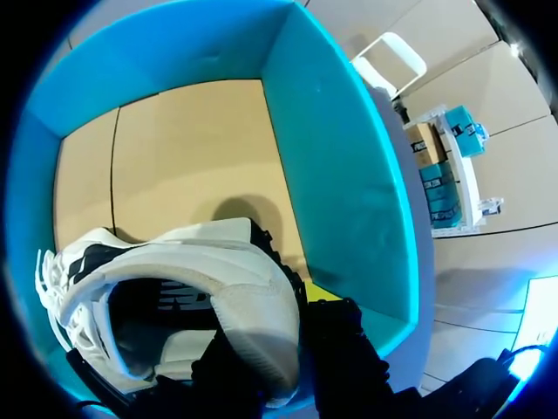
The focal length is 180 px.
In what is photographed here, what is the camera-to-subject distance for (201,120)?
0.581 feet

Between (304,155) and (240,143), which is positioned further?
(240,143)

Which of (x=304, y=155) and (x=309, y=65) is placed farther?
(x=304, y=155)

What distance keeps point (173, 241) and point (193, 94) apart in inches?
7.99

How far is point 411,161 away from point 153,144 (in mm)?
452

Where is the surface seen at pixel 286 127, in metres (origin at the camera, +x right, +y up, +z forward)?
(-0.005, 0.090, 0.177)

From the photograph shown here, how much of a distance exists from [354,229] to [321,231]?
0.046 m

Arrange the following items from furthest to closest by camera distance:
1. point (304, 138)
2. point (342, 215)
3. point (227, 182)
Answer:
point (227, 182), point (304, 138), point (342, 215)

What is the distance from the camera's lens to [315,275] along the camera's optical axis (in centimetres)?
19.3

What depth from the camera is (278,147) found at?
0.206 metres

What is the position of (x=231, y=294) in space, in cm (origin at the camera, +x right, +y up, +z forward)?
(-2.3, -3.1, 6.4)

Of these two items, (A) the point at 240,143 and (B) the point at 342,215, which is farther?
(A) the point at 240,143

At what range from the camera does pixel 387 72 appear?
1.376m

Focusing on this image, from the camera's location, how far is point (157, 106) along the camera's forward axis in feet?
0.509

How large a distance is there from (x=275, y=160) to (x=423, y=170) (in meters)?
1.191

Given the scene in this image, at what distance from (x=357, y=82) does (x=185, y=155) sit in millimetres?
176

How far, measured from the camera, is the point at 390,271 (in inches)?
3.77

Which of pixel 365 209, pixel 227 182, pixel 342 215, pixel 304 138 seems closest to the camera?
pixel 365 209

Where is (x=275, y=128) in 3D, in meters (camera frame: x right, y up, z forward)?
(-0.020, 0.103, 0.203)

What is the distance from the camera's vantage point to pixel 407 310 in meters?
0.084

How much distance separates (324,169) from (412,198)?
27.4 centimetres

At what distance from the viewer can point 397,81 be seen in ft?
4.714

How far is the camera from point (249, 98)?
0.659ft
